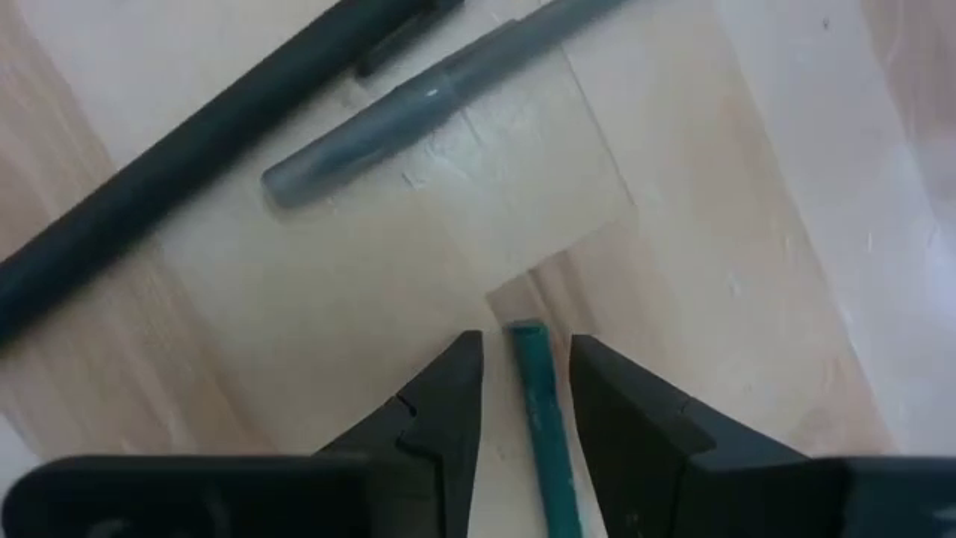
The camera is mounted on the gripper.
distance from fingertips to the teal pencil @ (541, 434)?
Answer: Close to 18mm.
